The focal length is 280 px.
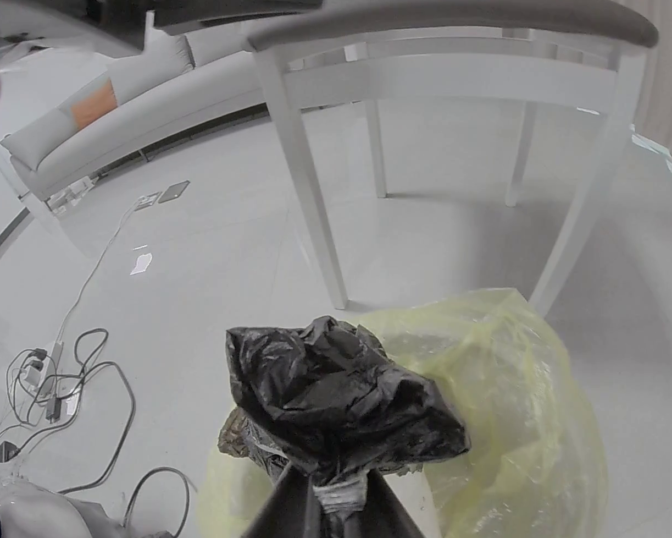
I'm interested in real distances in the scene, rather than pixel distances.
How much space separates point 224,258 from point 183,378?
330 mm

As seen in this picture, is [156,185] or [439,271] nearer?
[439,271]

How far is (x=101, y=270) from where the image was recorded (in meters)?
0.845

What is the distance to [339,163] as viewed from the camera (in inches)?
37.63

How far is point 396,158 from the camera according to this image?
0.911 m

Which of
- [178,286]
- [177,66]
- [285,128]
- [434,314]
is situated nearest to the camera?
[434,314]

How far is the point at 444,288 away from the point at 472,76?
37.6 cm

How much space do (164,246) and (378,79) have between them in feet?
2.788

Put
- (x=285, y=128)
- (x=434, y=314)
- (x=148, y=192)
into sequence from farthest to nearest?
(x=148, y=192)
(x=285, y=128)
(x=434, y=314)

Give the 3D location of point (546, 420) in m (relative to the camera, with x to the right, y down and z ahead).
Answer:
(0.127, 0.086, 0.132)

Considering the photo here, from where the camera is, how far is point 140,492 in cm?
33.0

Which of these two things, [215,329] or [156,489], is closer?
[156,489]

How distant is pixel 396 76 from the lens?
0.230 metres

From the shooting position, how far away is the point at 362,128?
118.0 centimetres

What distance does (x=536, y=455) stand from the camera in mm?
126

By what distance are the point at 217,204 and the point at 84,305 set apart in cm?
56.1

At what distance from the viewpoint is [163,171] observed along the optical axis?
1.432 m

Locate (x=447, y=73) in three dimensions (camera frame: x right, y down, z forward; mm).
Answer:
(96, -169, 213)

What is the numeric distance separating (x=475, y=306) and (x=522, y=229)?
0.506 m

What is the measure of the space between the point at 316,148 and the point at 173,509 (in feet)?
3.873

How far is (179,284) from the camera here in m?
0.680

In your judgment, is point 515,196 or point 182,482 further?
point 515,196

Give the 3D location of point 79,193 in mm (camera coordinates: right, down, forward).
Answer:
(-2126, -683, 1847)
